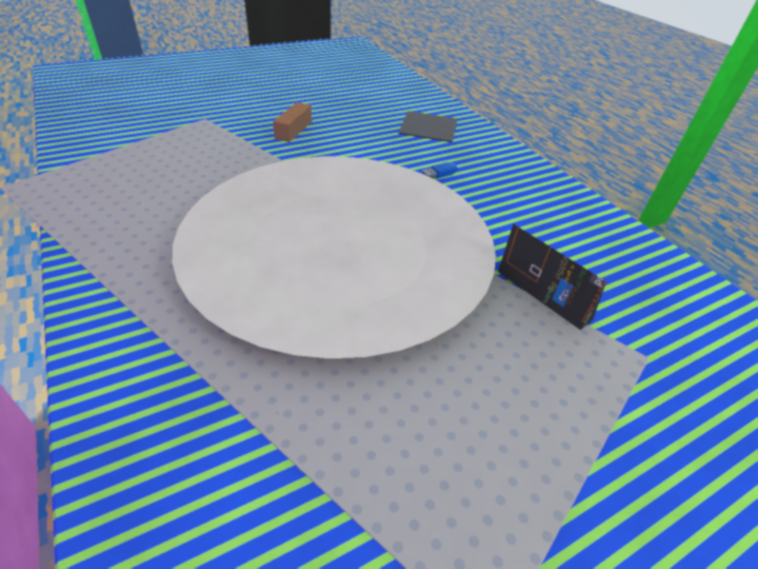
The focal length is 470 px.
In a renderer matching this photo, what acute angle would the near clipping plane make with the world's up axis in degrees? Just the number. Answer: 43
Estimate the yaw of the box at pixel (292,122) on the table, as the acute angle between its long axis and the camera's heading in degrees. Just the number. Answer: 15
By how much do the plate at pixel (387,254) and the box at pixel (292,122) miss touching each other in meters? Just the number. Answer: 0.07
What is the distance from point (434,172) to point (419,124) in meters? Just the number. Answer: 0.13
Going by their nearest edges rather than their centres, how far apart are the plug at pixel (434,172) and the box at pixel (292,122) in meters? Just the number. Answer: 0.16
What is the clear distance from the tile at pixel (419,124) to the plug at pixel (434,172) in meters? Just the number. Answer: 0.07
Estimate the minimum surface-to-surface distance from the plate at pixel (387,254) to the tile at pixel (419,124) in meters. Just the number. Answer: 0.10
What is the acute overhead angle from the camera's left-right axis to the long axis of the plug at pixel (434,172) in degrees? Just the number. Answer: 29
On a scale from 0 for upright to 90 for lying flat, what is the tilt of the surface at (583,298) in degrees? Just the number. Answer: 0
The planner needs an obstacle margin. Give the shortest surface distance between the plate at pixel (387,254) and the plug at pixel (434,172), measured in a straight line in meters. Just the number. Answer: 0.02
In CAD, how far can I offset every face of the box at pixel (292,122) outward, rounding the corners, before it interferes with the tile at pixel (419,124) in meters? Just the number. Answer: 0.11
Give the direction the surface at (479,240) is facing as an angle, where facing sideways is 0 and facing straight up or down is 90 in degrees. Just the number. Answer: 83
